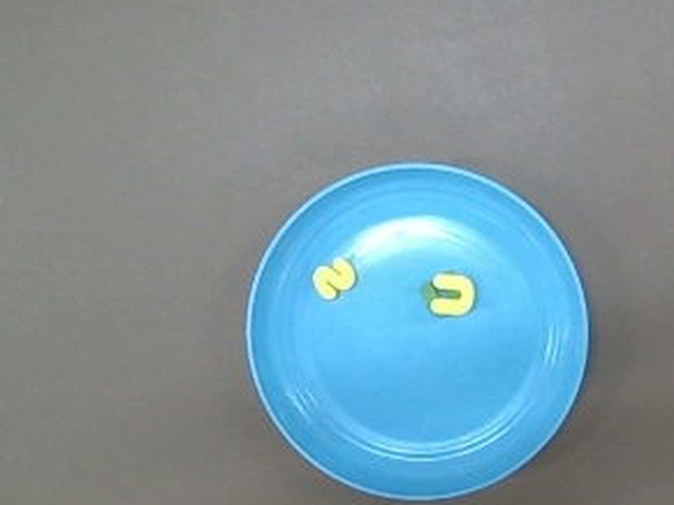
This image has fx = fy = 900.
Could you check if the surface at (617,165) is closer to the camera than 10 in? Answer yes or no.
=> no
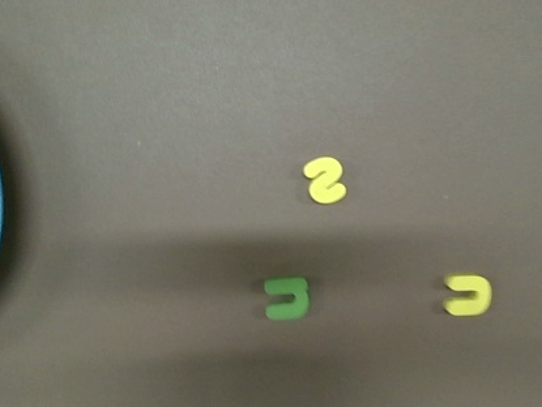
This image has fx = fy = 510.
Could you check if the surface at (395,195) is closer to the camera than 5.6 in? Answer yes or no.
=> no
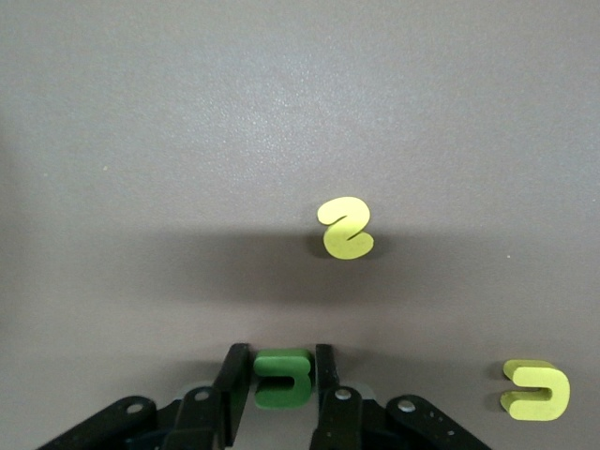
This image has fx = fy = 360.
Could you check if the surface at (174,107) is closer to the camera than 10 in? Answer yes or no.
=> yes
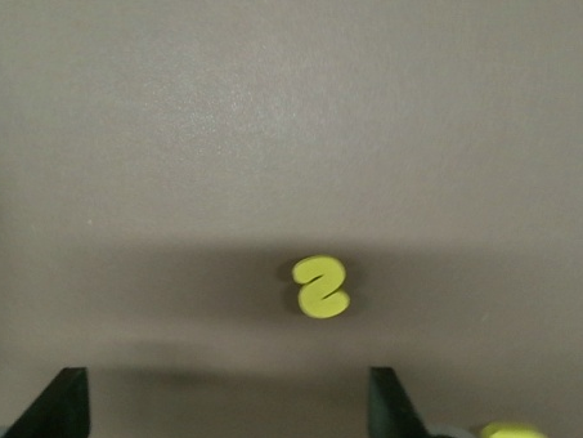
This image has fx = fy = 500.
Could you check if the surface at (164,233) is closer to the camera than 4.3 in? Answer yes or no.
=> no
